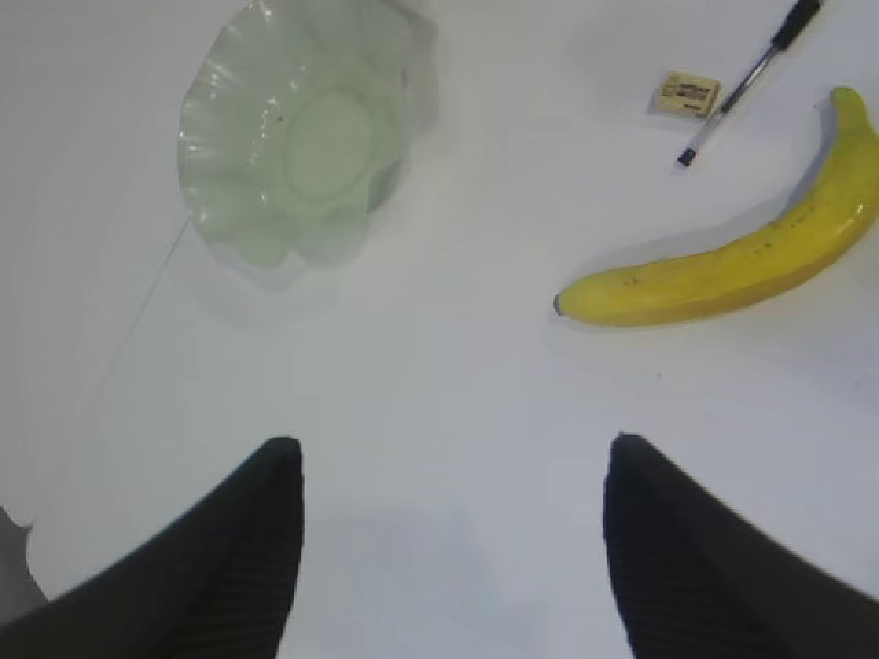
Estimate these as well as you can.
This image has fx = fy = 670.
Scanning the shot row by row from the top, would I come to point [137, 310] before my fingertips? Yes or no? Yes.
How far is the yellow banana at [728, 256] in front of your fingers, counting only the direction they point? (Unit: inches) Close to 9.7 in.
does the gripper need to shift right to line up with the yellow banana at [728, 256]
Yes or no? Yes.
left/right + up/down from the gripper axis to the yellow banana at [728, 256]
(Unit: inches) Move 5.8 in right and 1.2 in down.
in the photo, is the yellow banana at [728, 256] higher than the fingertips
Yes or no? Yes.
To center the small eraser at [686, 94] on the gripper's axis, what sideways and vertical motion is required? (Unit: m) Move the gripper 0.142 m right and 0.046 m up.
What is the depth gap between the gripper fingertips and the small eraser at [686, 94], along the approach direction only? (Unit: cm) Something like 32.8 cm.
